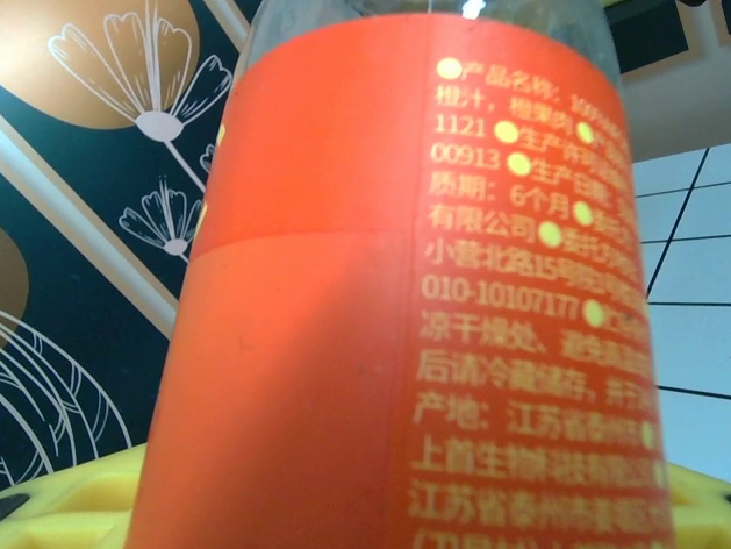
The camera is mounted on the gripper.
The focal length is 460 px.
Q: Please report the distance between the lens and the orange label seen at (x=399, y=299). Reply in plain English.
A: The camera is separated from the orange label seen at (x=399, y=299) by 4.9 centimetres.
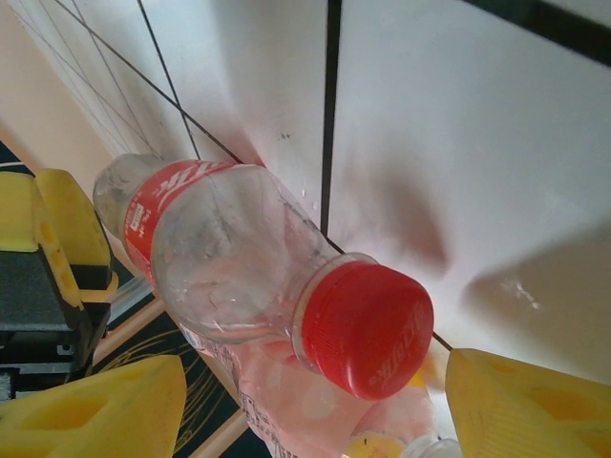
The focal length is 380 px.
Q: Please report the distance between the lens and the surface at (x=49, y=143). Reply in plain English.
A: The camera is separated from the surface at (x=49, y=143) by 59.1 centimetres.
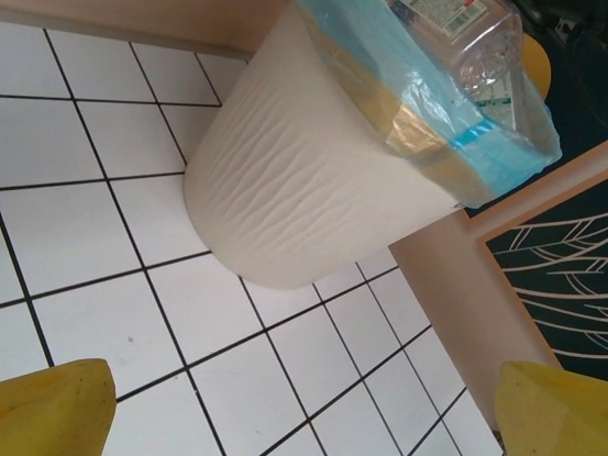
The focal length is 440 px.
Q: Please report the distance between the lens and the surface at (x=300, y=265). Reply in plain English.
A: The camera is separated from the surface at (x=300, y=265) by 43.8 centimetres.
